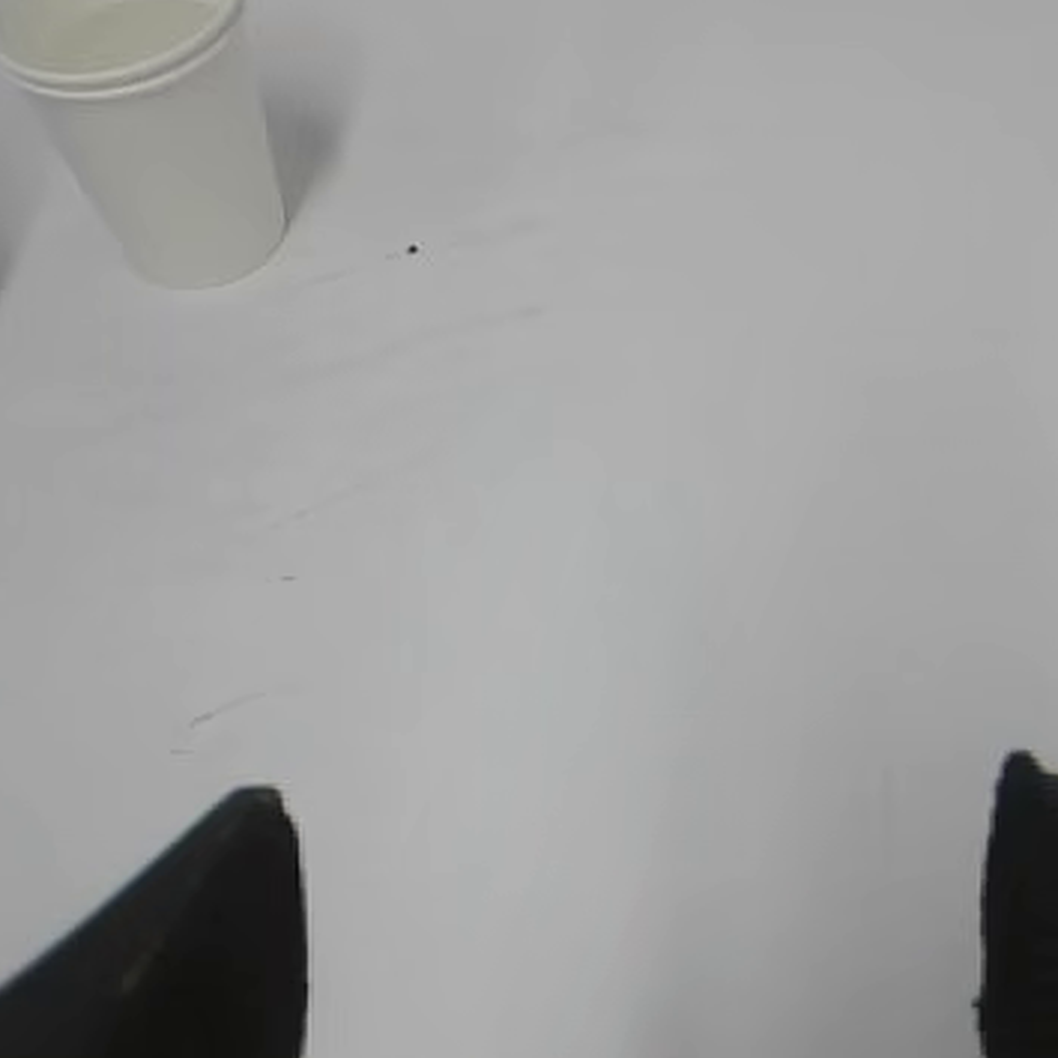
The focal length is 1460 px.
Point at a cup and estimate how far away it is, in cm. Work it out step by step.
Pixel: (150, 103)
Edge pixels: (67, 163), (248, 42)
Apparent size = sqrt((248 - 67)**2 + (163 - 42)**2) = 218 px
Physical size ~ 6.3 cm
Depth = focal length * physical size / apparent size = 1460 * 6.3 / 218 = 42.2 cm
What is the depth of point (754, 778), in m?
0.36
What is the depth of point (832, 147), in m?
0.49
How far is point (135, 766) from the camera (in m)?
0.37
